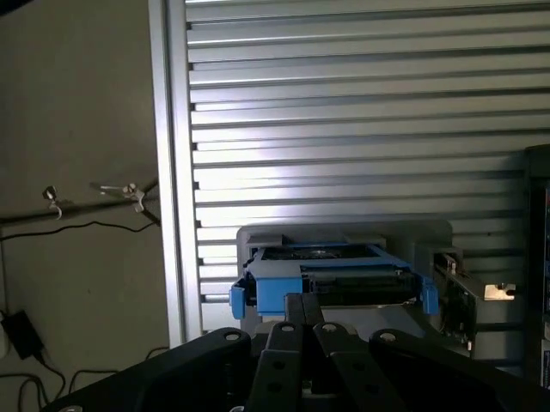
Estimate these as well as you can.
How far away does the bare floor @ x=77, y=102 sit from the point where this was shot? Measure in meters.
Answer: 1.258
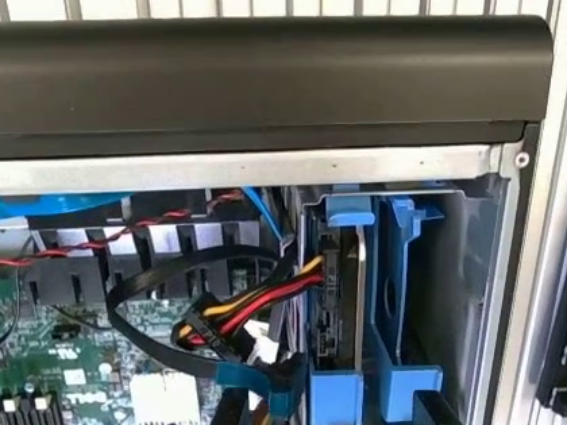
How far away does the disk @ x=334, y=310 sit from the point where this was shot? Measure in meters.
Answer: 0.208
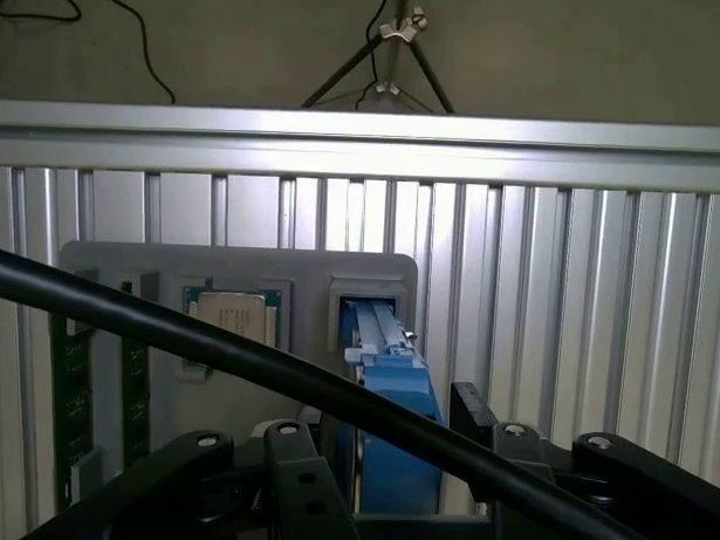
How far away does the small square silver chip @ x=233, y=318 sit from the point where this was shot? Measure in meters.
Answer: 0.251
